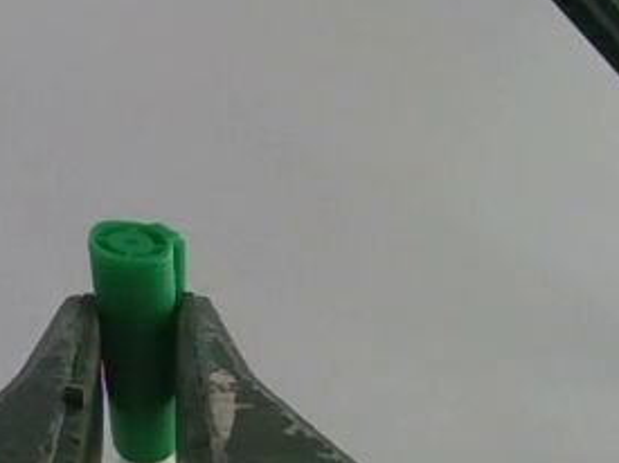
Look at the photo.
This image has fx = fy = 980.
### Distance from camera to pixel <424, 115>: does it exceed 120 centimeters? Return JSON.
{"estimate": false}

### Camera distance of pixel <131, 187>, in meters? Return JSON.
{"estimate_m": 0.777}

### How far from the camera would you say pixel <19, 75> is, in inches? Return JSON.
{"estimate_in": 30.6}

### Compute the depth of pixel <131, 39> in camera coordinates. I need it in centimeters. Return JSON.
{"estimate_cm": 78.9}

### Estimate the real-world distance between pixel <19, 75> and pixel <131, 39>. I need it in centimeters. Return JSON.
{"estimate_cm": 9.8}

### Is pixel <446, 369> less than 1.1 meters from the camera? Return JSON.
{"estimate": true}

